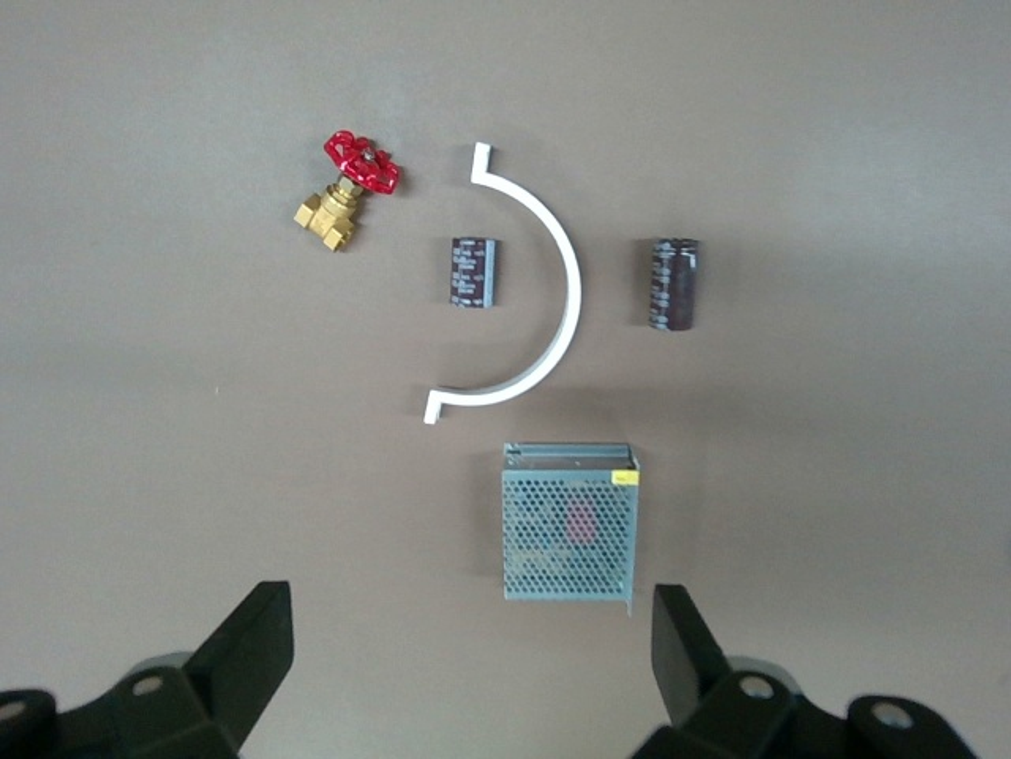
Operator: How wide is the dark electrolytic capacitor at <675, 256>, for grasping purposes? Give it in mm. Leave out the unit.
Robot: 29
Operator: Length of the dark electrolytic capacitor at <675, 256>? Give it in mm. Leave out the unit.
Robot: 61
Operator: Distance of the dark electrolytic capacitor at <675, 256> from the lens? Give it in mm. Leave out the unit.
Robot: 414
